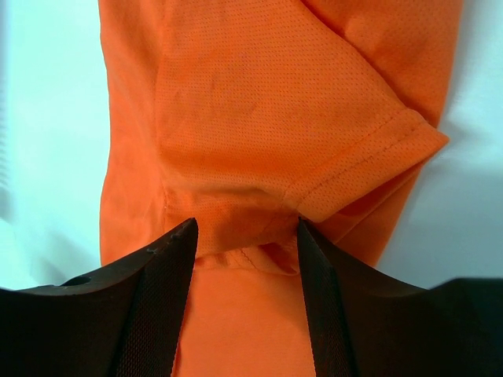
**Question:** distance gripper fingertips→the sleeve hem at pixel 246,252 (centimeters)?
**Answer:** 1.9 centimeters

